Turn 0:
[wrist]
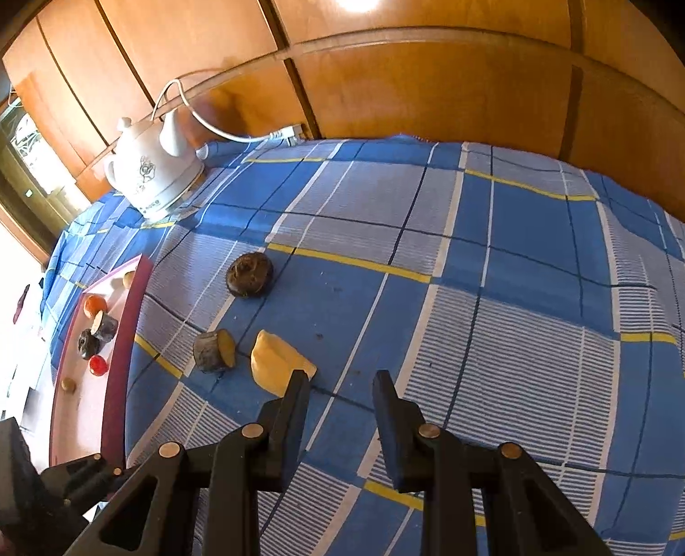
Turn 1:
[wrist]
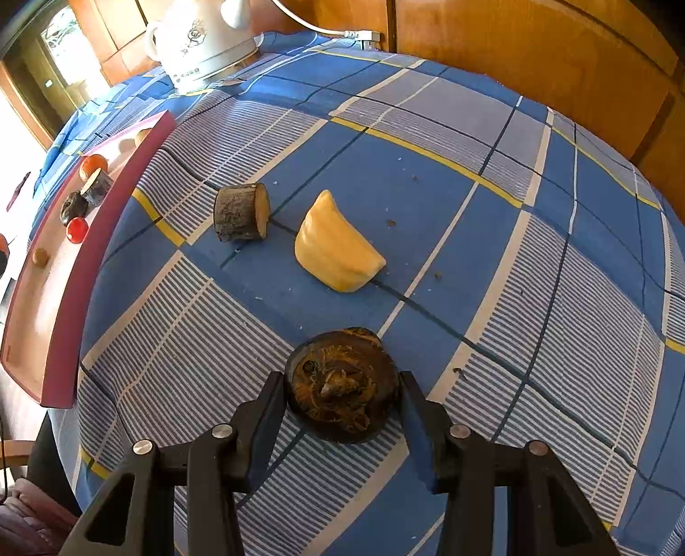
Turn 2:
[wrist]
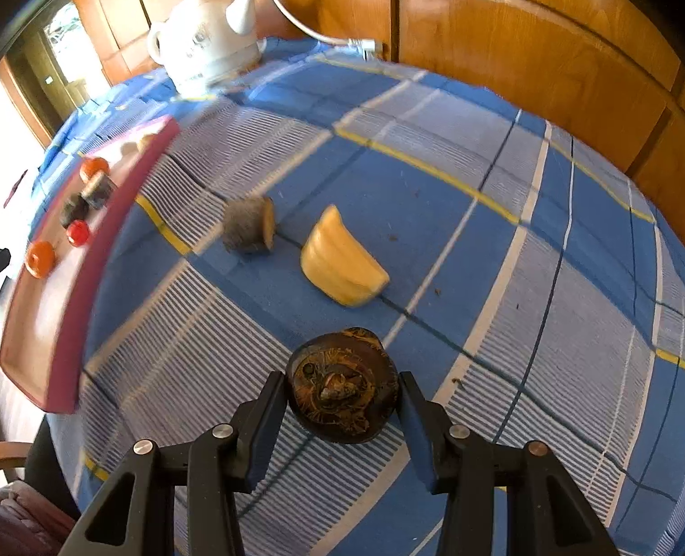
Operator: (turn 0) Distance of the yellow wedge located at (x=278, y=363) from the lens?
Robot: From the lens, the yellow wedge located at (x=278, y=363) is about 17.5 centimetres away.
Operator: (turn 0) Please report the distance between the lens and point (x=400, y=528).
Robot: In camera coordinates, point (x=400, y=528) has a depth of 11.2 centimetres.
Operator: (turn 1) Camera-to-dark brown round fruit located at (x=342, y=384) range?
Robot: Seen from the camera, the dark brown round fruit located at (x=342, y=384) lies at a depth of 9.5 centimetres.
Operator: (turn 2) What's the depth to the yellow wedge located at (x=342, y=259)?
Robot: The yellow wedge located at (x=342, y=259) sits 13.3 centimetres from the camera.
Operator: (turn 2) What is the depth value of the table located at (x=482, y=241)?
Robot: The camera sees the table located at (x=482, y=241) at a depth of 16.3 centimetres.
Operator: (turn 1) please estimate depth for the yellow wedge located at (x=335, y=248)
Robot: The yellow wedge located at (x=335, y=248) is at a depth of 12.7 centimetres.
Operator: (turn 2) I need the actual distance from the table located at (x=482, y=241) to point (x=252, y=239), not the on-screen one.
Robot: Measured point to point, the table located at (x=482, y=241) and point (x=252, y=239) are 14.0 centimetres apart.
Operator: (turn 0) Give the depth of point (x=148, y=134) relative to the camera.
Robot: The scene depth at point (x=148, y=134) is 32.3 centimetres.
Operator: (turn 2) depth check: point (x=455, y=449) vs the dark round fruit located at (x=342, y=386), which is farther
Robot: Of point (x=455, y=449) and the dark round fruit located at (x=342, y=386), the one sitting further away is the dark round fruit located at (x=342, y=386).
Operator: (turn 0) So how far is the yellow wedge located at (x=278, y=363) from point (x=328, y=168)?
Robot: The direct distance between the yellow wedge located at (x=278, y=363) and point (x=328, y=168) works out to 26.0 centimetres.
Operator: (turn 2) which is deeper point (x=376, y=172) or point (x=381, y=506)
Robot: Of point (x=376, y=172) and point (x=381, y=506), the one sitting further away is point (x=376, y=172).
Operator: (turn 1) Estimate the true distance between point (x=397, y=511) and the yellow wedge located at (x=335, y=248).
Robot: Going straight from point (x=397, y=511) to the yellow wedge located at (x=335, y=248) covers 12.5 centimetres.
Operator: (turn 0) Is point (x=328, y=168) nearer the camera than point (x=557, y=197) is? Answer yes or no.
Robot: no
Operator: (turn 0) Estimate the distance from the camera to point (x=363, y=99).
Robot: Measured from the camera, point (x=363, y=99) is 34.2 centimetres away.
